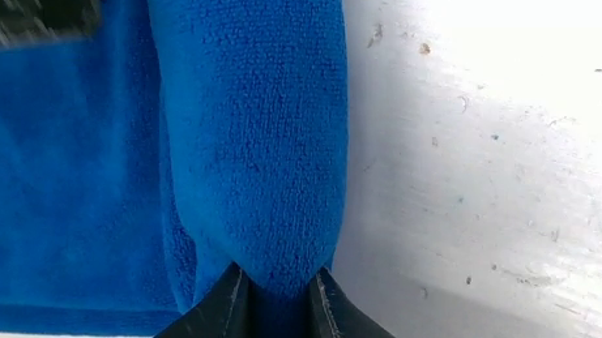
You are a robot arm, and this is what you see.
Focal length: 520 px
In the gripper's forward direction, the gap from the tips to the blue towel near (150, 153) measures 46 millimeters.
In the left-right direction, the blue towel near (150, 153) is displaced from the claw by 44 millimeters left.
